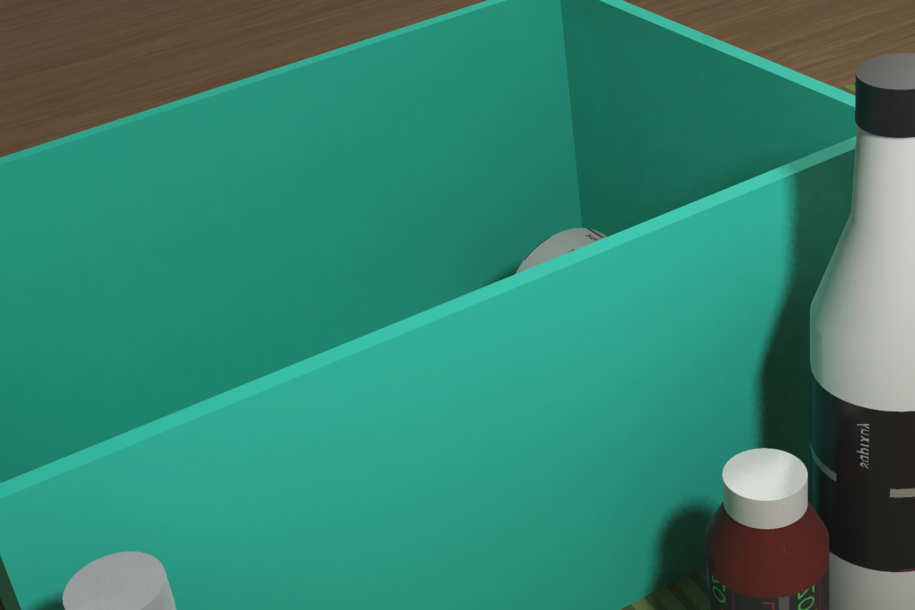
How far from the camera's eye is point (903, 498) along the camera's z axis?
1.746 ft

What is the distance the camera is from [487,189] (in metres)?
0.804

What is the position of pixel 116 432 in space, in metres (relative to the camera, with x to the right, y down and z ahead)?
(-0.175, 0.066, 0.749)

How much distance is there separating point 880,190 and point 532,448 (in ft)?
0.517

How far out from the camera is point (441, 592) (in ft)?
1.816

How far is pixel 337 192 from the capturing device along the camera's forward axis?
0.757 m

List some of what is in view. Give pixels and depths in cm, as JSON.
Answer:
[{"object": "bottle", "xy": [766, 538], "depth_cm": 51.8}]

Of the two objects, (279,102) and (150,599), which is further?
(279,102)

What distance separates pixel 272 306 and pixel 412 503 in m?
0.261

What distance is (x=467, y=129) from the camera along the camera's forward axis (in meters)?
0.781

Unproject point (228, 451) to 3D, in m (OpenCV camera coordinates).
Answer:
(-0.075, 0.048, 0.479)

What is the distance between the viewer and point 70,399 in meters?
0.729

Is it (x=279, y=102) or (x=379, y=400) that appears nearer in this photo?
(x=379, y=400)

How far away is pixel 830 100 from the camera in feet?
2.004

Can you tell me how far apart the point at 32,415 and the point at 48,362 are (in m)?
0.029

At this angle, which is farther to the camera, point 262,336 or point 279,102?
point 262,336

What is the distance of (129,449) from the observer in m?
0.459

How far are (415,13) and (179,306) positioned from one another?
3084 millimetres
